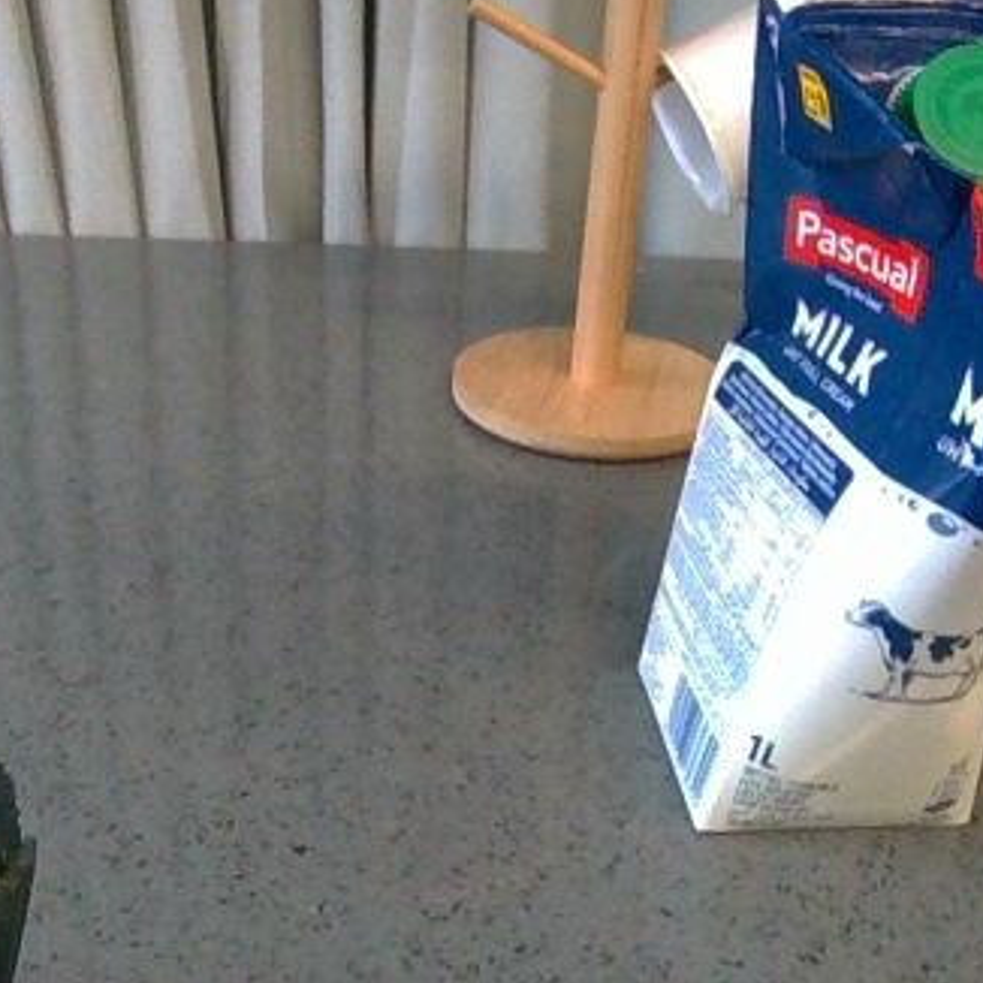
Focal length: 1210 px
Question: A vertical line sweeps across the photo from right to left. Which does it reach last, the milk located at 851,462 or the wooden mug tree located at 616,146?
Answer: The wooden mug tree.

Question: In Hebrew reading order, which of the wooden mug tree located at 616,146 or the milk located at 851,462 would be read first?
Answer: The milk.

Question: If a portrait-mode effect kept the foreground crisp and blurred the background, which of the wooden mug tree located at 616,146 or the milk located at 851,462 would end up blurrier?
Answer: The wooden mug tree.

